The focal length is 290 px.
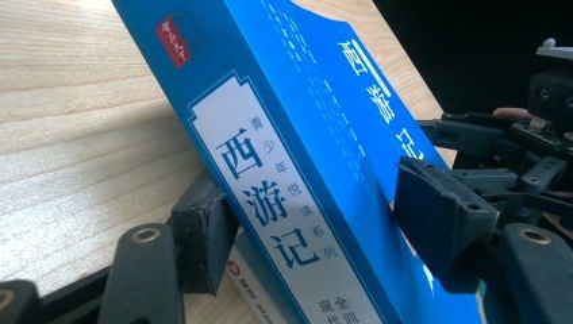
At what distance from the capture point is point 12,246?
0.271 ft

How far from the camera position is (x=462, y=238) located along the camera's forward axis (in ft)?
0.216

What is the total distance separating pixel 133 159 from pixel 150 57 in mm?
53

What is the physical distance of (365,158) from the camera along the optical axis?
9.9 centimetres

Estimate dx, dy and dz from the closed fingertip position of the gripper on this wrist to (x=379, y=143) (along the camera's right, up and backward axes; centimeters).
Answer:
(3.1, 1.6, -1.6)

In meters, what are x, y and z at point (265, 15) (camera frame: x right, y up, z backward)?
(-0.006, 0.041, -0.082)

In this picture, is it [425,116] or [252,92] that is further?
[425,116]

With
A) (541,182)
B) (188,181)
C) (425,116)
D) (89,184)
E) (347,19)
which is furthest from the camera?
(425,116)

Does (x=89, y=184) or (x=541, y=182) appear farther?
(x=541, y=182)

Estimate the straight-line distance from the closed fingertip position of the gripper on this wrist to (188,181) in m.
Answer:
0.053

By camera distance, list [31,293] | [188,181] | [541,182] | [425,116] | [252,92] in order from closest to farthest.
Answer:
[31,293]
[252,92]
[188,181]
[541,182]
[425,116]

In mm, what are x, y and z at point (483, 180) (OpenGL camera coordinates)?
(100, -9, -149)

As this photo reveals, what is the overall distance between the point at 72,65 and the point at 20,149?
0.131ft

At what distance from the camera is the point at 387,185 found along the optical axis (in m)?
0.104

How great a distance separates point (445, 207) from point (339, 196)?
0.085ft

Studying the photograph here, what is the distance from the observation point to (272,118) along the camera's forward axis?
0.068 metres

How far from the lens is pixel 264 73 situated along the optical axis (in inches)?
2.63

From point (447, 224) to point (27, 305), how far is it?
0.274 feet

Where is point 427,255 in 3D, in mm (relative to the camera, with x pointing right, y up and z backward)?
(37, -25, -78)

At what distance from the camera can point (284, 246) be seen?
2.91 inches

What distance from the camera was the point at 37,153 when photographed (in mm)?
95

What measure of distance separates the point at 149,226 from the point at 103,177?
5.3cm

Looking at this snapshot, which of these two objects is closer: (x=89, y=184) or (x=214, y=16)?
(x=214, y=16)

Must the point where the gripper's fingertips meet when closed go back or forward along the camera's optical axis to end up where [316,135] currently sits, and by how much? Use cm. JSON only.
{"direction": "back", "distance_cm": 3.8}

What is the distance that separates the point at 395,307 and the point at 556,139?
18.8cm

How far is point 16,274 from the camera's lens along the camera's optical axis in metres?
0.081

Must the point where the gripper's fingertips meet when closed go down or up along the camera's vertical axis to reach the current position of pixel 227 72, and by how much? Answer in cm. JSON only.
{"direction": "up", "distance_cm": 2.9}
